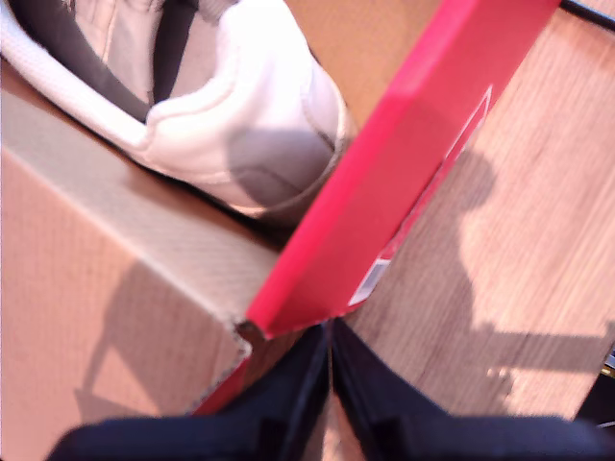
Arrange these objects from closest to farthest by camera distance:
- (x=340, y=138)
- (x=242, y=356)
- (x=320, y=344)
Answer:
(x=242, y=356) < (x=320, y=344) < (x=340, y=138)

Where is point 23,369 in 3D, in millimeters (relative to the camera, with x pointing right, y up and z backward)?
(-90, -40, -133)

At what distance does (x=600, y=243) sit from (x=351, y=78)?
12.3 centimetres

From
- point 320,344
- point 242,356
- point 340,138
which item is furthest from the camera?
point 340,138

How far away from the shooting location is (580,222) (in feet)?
0.57

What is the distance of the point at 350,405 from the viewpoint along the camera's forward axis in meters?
0.10

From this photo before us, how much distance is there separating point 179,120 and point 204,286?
50 millimetres

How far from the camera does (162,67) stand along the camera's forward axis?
0.653 ft

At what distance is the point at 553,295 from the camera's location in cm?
17.4

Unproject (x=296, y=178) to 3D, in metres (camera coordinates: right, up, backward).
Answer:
(-0.008, 0.022, -0.153)

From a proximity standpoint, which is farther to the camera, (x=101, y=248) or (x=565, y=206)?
(x=565, y=206)

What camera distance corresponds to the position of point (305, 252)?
8.7 centimetres

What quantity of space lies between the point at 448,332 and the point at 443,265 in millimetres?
28

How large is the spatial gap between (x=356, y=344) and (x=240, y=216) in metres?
0.09

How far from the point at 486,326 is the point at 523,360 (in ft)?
0.06

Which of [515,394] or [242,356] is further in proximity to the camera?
[515,394]

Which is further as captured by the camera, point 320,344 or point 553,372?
point 553,372

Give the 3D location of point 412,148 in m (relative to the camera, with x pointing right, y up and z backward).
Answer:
(0.022, 0.022, -0.103)

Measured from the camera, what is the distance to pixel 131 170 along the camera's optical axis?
0.472ft

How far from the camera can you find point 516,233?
17.9 centimetres

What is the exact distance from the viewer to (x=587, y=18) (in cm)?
17.5

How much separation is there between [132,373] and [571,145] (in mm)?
177

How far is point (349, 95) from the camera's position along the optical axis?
0.20 meters
